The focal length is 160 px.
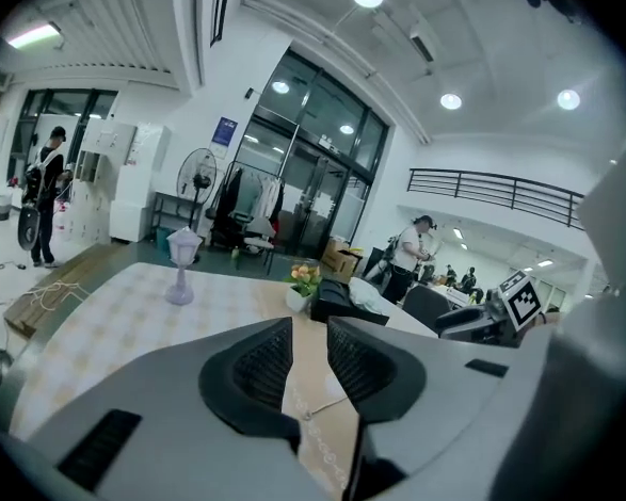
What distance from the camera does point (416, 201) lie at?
4.481m

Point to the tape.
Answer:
[324,405]

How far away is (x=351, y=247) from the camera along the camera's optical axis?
477.7cm

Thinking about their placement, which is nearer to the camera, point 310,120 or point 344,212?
point 310,120

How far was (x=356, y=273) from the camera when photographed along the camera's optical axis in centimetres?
460.7

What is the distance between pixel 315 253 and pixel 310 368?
402.5 centimetres

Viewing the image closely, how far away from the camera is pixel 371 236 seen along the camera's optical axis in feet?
15.629

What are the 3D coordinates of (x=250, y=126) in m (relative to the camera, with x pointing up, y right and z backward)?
(2.375, -1.198, -2.459)

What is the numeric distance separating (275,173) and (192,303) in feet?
10.695

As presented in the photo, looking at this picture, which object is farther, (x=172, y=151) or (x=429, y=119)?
(x=429, y=119)

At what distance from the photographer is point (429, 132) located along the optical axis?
13.392 feet

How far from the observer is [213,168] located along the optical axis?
86.34 inches

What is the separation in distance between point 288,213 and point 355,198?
2.111m

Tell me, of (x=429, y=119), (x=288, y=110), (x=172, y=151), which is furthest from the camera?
(x=429, y=119)

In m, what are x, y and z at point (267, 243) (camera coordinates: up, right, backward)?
(0.106, -0.725, -2.483)

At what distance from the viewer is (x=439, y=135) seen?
386.7 centimetres

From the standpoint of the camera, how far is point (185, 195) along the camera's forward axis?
2.075 m

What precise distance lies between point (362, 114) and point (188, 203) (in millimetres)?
4792
